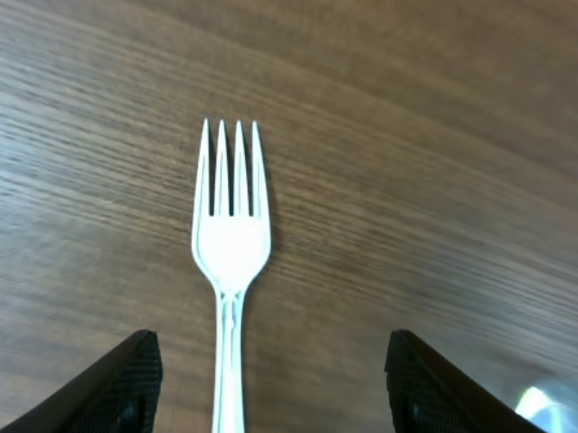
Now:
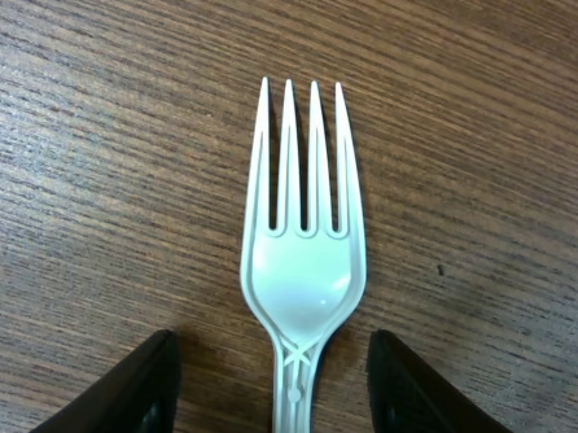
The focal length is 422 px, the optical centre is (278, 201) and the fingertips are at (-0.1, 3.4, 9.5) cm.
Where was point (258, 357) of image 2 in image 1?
[205, 301]
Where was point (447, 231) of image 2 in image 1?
[329, 216]
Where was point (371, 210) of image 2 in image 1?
[278, 204]
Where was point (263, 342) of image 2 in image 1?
[209, 291]
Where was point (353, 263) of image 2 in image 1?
[265, 238]
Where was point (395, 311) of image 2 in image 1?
[295, 269]
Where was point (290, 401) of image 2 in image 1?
[227, 328]
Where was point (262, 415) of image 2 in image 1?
[209, 338]
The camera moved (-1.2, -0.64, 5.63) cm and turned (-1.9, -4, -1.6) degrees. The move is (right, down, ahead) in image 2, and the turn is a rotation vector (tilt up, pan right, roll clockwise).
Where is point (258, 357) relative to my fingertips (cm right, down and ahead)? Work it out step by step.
Same point in image 1: (205, 301)
Lens distortion: small
Corrected for the turn = (205, 301) rotated by (1.9, 4, 1.6) degrees = (233, 284)
Shift in y = 284 − 357 = -73 px
Pixels from centre = 284 − 201 = 83 px
Depth = (focal length × move down − pixels from centre × move ahead) ÷ shift = (422 × (-0.64) − 83 × 5.63) ÷ (-73) = (-270.08 − 467.29) ÷ (-73) = -737.37 ÷ (-73) = 10.1 cm
Right of the camera = (x − centre x) × depth ÷ focal length = (258 − 278) × 10.1 ÷ 422 = -0.5 cm
Down from the camera = (y − centre y) × depth ÷ focal length = (357 − 201) × 10.1 ÷ 422 = 3.7 cm
From the fingertips = (right, down, depth) − fingertips = (-0.5, 3.7, 10.1) − (-0.1, 3.4, 9.5) = (-0.4, 0.3, 0.6) cm
Between the fingers? yes
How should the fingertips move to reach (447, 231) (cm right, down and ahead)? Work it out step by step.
Same point in image 1: (329, 216)
Lens distortion: small
Corrected for the turn = (329, 216) rotated by (1.9, 4, 1.6) degrees = (359, 204)
Shift in x = 359 − 447 = -88 px
Pixels from centre = 359 − 278 = 81 px
Depth = (focal length × move right − pixels from centre × move ahead) ÷ shift = (422 × (-1.2) − 81 × 5.63) ÷ (-88) = (-506.4 − 456.03) ÷ (-88) = -962.43 ÷ (-88) = 10.9 cm
Right of the camera = (x − centre x) × depth ÷ focal length = (447 − 278) × 10.9 ÷ 422 = 4.4 cm
Down from the camera = (y − centre y) × depth ÷ focal length = (231 − 201) × 10.9 ÷ 422 = 0.8 cm
From the fingertips = (right, down, depth) − fingertips = (4.4, 0.8, 10.9) − (-0.1, 3.4, 9.5) = (4.5, -2.6, 1.4) cm
Between the fingers? no
